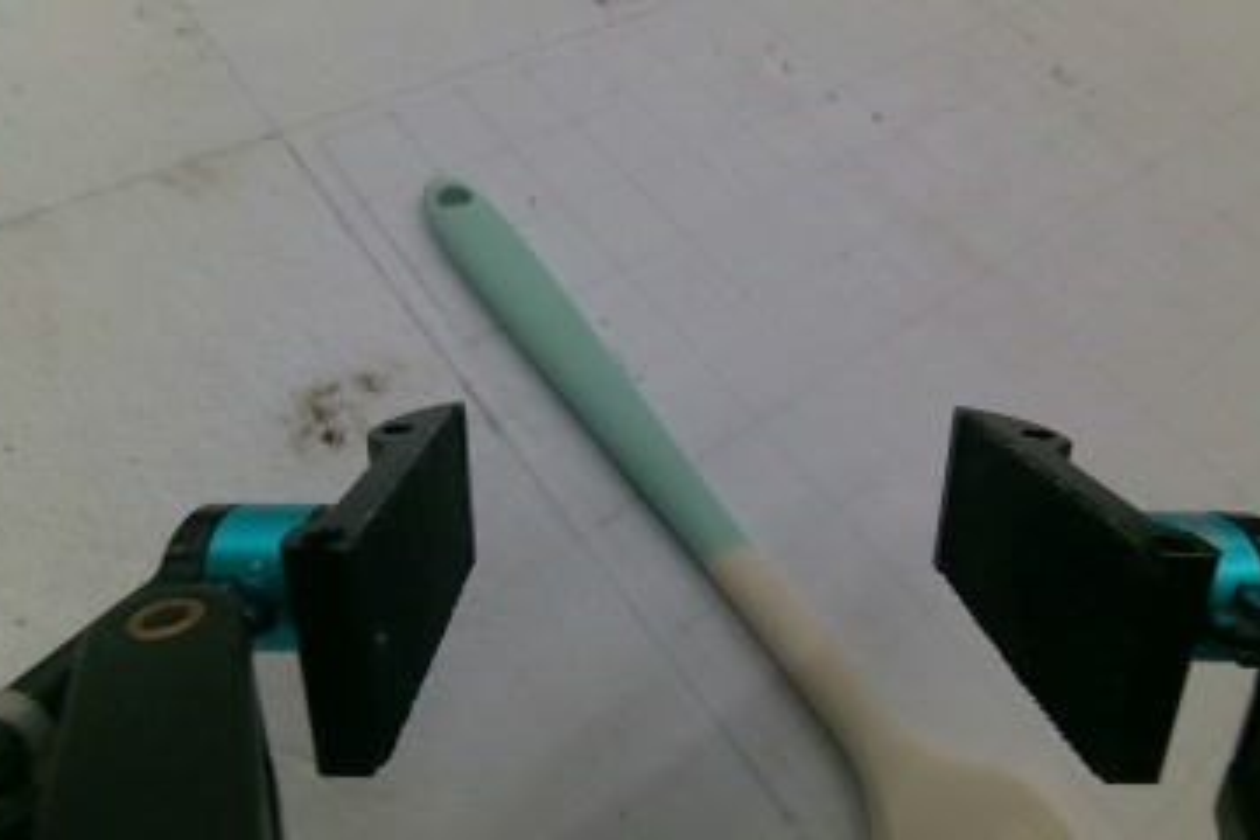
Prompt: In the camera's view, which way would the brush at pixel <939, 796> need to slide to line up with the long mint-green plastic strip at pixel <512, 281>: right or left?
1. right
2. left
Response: 2.

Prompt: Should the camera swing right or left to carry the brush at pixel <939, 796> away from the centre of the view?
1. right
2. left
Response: 2.

